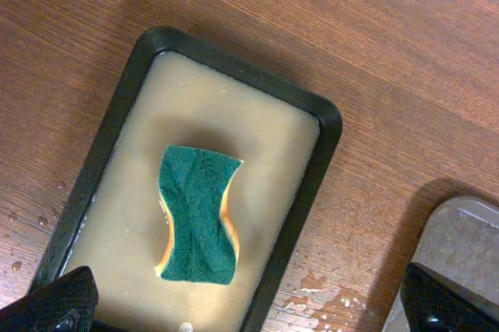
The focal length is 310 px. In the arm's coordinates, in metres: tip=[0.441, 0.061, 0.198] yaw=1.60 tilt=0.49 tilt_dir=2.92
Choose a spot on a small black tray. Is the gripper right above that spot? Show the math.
Small black tray: at (164, 38)
Spot straight below the gripper: (223, 214)
Gap right in the picture ≈ -0.052 m
Gap up in the picture ≈ 0.152 m
Picture right, in the arm's axes = (cos(yaw), sin(yaw)) = (cos(1.60), sin(1.60)) = (-0.029, 1.000)
Picture up, in the arm's axes = (-sin(yaw), cos(yaw)) = (-1.000, -0.029)
Move = gap right * picture right + gap up * picture up = -0.052 * (-0.029, 1.000) + 0.152 * (-1.000, -0.029) = (-0.150, -0.056) m
Target = tip + move = (0.441, 0.061) + (-0.150, -0.056) = (0.291, 0.005) m
Distance to move = sqrt((-0.150)^2 + (-0.056)^2) = 0.160 m
Lined up (within 0.02 m)? 0.160 >= 0.02, so no
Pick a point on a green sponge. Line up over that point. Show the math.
Green sponge: at (196, 170)
Spot straight below the gripper: (223, 214)
Gap right in the picture ≈ -0.023 m
Gap up in the picture ≈ 0.038 m
Picture right, in the arm's axes = (cos(yaw), sin(yaw)) = (cos(1.60), sin(1.60)) = (-0.029, 1.000)
Picture up, in the arm's axes = (-sin(yaw), cos(yaw)) = (-1.000, -0.029)
Move = gap right * picture right + gap up * picture up = -0.023 * (-0.029, 1.000) + 0.038 * (-1.000, -0.029) = (-0.037, -0.024) m
Target = tip + move = (0.441, 0.061) + (-0.037, -0.024) = (0.404, 0.037) m
Distance to move = sqrt((-0.037)^2 + (-0.024)^2) = 0.044 m
Already lined up (within 0.02 m)? 0.044 >= 0.02, so no
